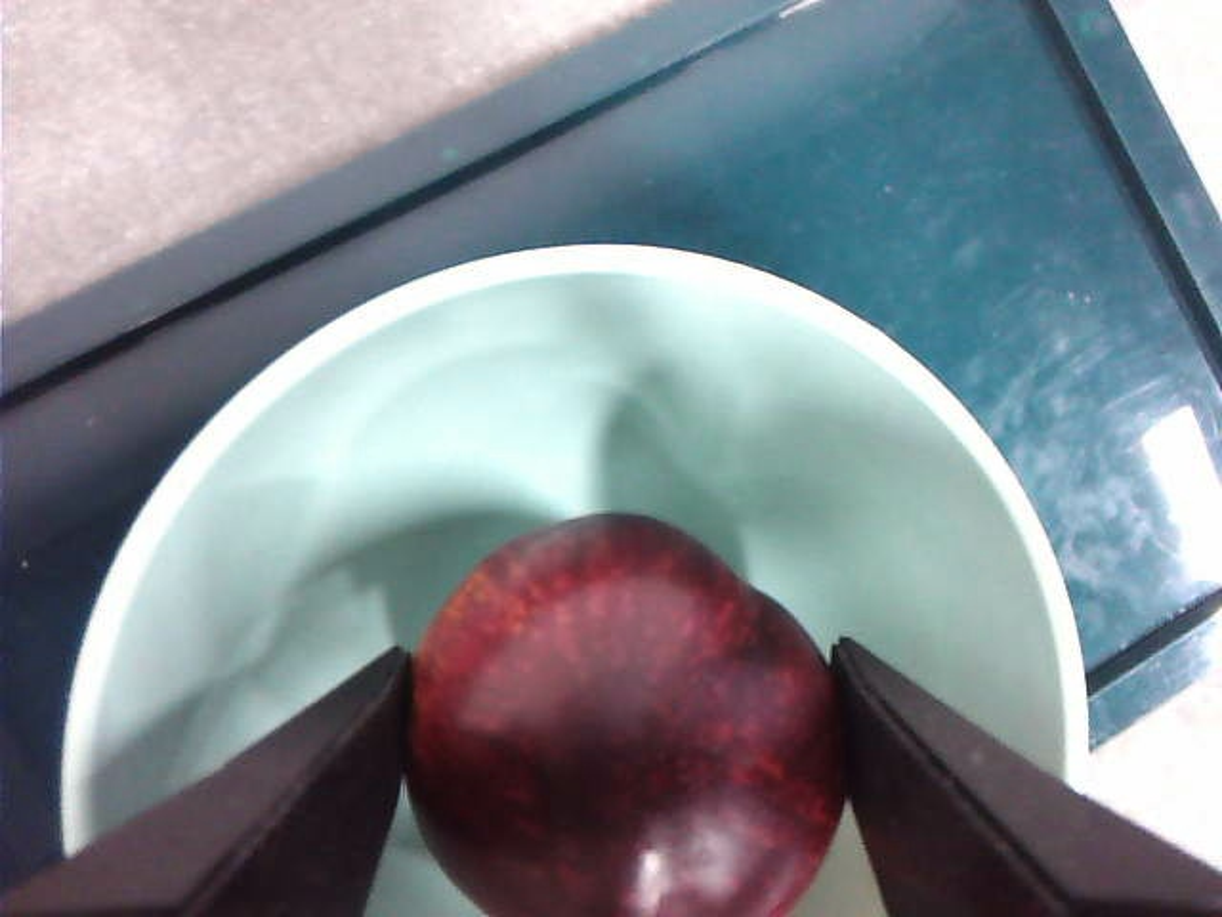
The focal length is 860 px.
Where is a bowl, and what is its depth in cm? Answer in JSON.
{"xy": [955, 480], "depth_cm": 11.6}
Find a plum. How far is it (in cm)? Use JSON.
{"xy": [627, 717], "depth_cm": 9.5}
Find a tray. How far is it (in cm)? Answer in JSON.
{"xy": [955, 211], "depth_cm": 17.1}
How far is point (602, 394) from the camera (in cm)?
14.8
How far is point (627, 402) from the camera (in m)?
0.15
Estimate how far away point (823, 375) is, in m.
0.12
